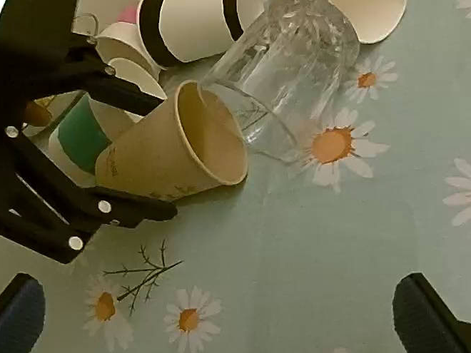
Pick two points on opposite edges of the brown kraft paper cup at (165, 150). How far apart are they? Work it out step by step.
Real span ≈ 5.7 cm
Edge pixels: (140, 121), (202, 191)
Span in pixels = √((202 - 140)² + (191 - 121)²) = 94 px
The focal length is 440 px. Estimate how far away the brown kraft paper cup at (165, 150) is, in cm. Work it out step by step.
Distance = focal length × real span / span in pixels = 440 × 5.7 / 94 = 26.7 cm
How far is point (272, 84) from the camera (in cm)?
22.8
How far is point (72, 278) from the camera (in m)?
0.325
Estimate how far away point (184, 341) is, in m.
0.239
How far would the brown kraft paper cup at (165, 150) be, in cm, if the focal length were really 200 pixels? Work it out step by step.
Distance = focal length × real span / span in pixels = 200 × 5.7 / 94 = 12.1 cm
